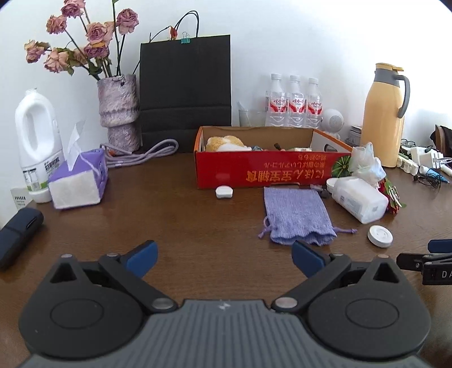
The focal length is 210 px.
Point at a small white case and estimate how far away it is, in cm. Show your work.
Position in the image: (224, 192)
Opposite edges: (215, 192), (233, 192)
Apparent size = 233 - 215 = 18 px
Actual size ≈ 2.9 cm
Distance = focal length × actual size / apparent size = 210 × 2.9 / 18 = 33.8 cm
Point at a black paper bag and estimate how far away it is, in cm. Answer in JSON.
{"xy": [185, 93], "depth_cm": 51.3}
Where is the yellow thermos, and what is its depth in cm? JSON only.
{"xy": [384, 116], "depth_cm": 44.6}
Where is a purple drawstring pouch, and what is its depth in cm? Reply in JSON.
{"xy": [297, 216], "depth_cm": 28.3}
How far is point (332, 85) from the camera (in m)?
0.60
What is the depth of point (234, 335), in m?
0.05
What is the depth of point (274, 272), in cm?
21.0
